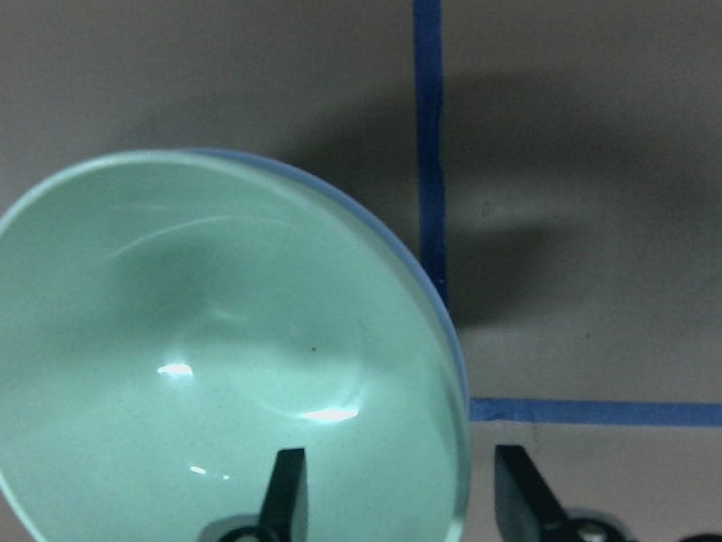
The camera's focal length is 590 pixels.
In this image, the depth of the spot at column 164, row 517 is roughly 21 centimeters.
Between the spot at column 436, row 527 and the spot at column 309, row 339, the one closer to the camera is the spot at column 436, row 527.
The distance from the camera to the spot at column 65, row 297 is 20 centimeters.
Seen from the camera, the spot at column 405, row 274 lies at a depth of 15 centimeters.
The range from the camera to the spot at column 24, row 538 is 28 centimeters.
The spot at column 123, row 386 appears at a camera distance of 22 centimeters.
